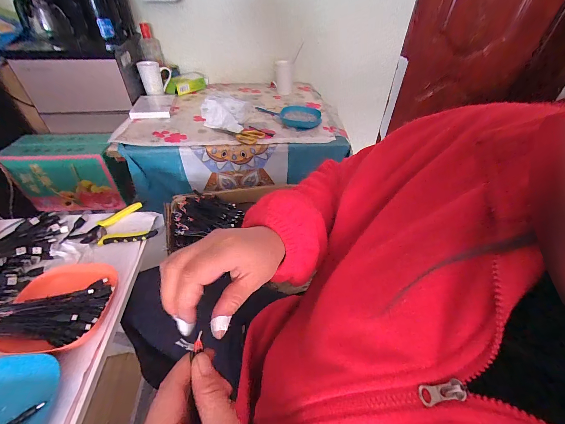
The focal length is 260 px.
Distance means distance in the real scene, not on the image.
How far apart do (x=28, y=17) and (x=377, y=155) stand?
1161 mm

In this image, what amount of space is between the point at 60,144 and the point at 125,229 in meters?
0.601

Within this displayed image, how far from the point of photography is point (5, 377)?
32.4 centimetres

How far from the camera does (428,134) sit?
25.4cm

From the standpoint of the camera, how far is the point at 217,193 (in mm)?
761

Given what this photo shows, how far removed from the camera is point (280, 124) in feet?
2.837

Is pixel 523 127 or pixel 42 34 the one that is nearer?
pixel 523 127

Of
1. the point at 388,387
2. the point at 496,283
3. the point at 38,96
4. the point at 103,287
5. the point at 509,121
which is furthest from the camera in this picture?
the point at 38,96

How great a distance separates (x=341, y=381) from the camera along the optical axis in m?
0.199

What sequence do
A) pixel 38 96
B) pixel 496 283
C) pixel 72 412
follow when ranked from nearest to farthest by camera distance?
1. pixel 496 283
2. pixel 72 412
3. pixel 38 96

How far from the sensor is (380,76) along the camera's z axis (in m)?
1.448

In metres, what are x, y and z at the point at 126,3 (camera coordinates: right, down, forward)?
(-0.537, -0.719, 0.893)

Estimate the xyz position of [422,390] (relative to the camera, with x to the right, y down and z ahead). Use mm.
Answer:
(90, 114, 167)

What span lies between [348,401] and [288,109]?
88.7 centimetres

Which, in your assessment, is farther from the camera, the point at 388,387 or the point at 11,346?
the point at 11,346

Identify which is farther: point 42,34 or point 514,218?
point 42,34

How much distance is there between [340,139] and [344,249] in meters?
0.596

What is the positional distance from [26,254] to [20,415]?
27.4cm

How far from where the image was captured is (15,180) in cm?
86.2

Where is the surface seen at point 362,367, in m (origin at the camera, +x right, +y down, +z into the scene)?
(0.060, 0.116, 0.195)

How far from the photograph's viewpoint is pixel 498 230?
0.525ft

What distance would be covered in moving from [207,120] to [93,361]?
0.710 m

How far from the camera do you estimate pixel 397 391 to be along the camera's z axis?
0.175 m
